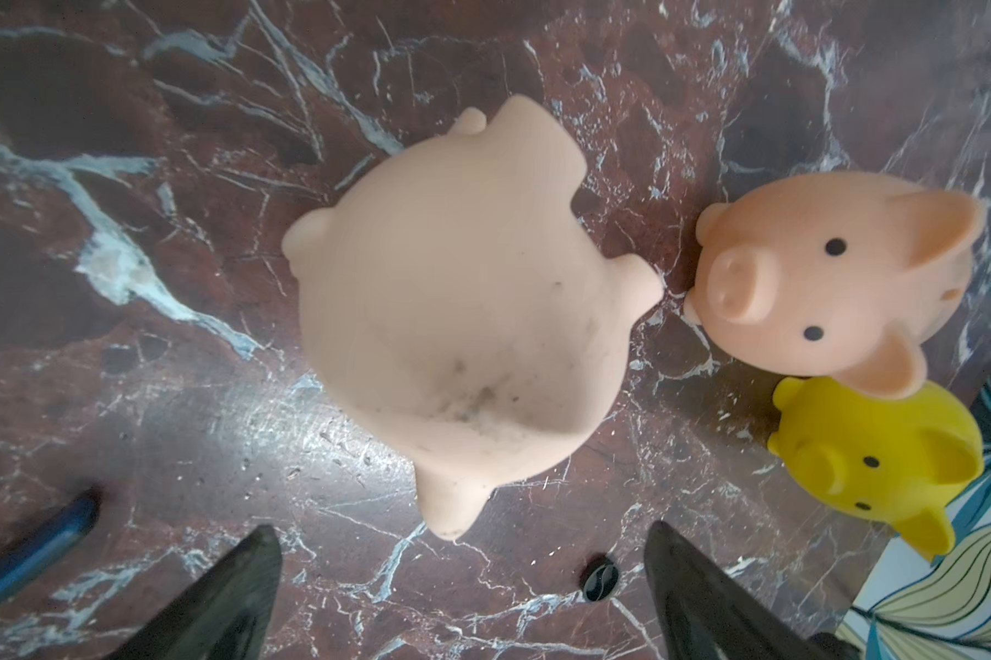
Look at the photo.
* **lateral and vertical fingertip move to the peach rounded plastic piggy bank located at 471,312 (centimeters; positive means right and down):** [+0.2, -5.2]
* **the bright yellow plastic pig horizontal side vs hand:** right
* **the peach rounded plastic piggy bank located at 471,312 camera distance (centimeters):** 8.8
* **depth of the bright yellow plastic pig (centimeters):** 25.0
